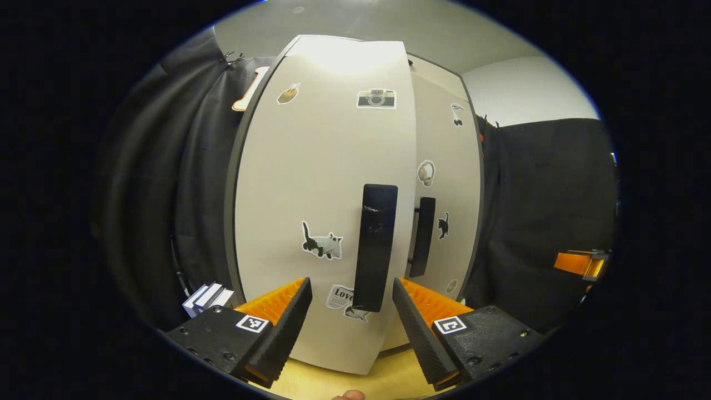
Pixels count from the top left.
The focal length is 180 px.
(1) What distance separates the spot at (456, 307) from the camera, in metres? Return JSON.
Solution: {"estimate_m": 0.083}
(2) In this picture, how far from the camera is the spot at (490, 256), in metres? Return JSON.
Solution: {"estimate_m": 0.653}
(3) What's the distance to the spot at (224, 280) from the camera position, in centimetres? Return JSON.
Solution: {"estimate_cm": 56.4}
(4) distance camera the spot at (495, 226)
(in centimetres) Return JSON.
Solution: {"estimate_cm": 70.3}
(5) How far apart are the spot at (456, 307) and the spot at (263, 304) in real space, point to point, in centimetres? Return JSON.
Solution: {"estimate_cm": 12.9}
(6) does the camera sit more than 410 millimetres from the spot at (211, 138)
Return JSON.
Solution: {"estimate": true}
